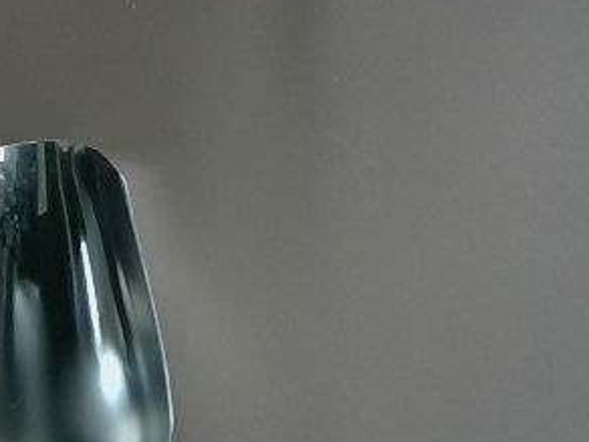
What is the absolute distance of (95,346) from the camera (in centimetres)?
33.2

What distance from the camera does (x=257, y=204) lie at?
35.1 cm

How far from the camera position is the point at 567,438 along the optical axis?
36.1cm

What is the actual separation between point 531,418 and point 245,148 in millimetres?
149

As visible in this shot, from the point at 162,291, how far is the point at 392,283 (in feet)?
0.28

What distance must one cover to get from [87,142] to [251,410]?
118 mm

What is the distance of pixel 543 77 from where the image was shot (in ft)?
1.13

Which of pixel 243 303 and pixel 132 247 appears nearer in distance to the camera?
pixel 132 247

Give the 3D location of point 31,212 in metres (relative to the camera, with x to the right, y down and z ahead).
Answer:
(-0.094, -0.003, 0.337)

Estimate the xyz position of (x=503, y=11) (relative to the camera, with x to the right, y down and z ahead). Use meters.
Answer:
(0.078, -0.078, 0.342)

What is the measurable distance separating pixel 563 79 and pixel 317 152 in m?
0.10

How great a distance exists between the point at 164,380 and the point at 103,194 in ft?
0.22

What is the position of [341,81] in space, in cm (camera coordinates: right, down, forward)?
(1.8, -5.2, 34.5)

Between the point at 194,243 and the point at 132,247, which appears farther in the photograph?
the point at 194,243

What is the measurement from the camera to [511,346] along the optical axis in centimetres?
35.7

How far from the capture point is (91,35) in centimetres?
34.3

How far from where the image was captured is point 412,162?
34.9 centimetres

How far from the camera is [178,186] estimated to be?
350 millimetres

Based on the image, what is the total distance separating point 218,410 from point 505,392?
4.26 inches

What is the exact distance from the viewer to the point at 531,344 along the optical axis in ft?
1.17

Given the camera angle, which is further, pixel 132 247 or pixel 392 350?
pixel 392 350
